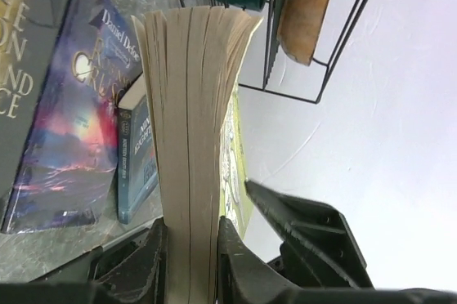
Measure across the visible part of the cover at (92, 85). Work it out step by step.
Real size ≈ 21.2 cm
Edges: (50, 227), (115, 9)
Apparent size = √((115 - 50)² + (227 - 9)²) = 227 px
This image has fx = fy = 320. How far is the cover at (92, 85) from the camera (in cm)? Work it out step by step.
Distance = focal length × real size / apparent size = 320 × 21.2 / 227 = 29.9 cm
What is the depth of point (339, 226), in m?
0.233
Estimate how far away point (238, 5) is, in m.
0.560
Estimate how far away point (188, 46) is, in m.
0.104
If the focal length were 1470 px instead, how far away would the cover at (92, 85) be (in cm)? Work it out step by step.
Distance = focal length × real size / apparent size = 1470 × 21.2 / 227 = 137.3 cm
